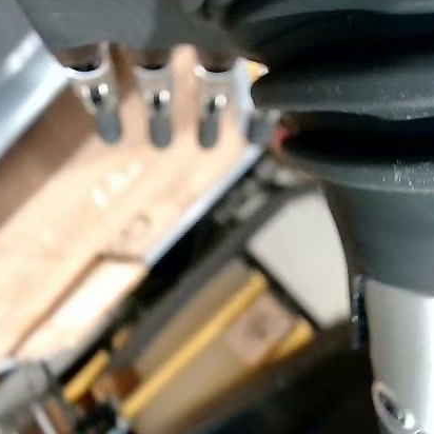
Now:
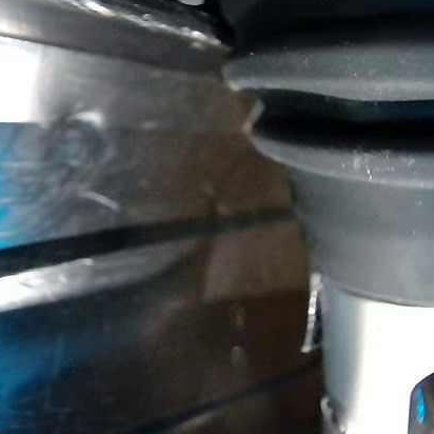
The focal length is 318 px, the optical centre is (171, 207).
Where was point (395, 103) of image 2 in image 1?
on the gripper
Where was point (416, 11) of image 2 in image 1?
on the gripper
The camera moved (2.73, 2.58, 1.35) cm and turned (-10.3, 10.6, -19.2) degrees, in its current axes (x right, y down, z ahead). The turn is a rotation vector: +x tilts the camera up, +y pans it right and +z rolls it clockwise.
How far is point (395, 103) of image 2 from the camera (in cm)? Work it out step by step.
Same point in image 1: it moves with the camera, so can't triangulate
Estimated depth ≈ 6.1 cm
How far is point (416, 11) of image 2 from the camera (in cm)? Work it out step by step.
Same point in image 1: it moves with the camera, so can't triangulate
Estimated depth ≈ 5.6 cm
